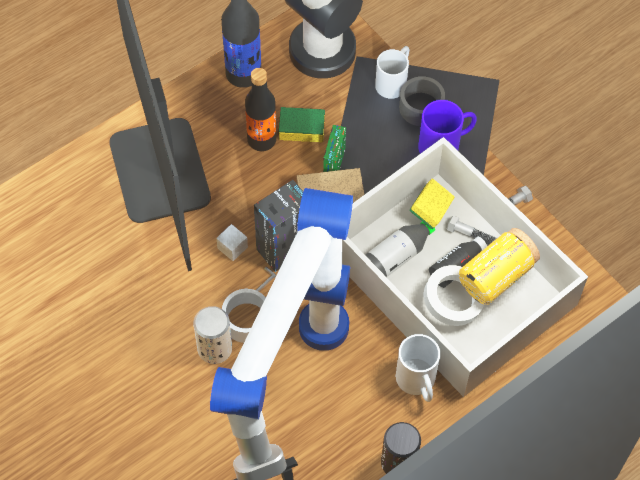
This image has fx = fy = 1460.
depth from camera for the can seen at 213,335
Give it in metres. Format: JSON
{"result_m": 2.66}
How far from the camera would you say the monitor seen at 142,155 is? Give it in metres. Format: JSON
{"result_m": 2.98}
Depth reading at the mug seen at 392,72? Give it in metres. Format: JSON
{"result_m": 3.08}
